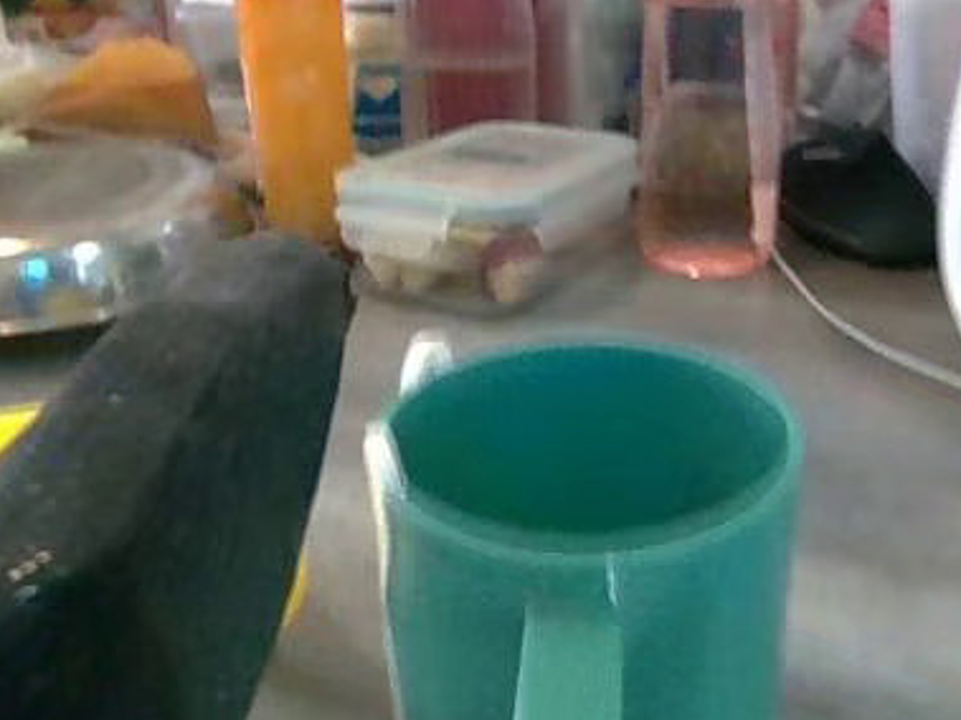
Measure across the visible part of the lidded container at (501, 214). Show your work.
Real size ≈ 14.4 cm
Edge pixels: (338, 214), (622, 214)
Size in pixels = 622 - 338 = 284 px
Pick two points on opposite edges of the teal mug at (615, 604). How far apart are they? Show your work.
Real size ≈ 7.4 cm
Edge pixels: (380, 583), (784, 620)
Size in pixels = √((784 - 380)² + (620 - 583)²) = 406 px
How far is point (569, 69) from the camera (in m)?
0.707
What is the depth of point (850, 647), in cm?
27.4
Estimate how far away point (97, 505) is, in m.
0.058
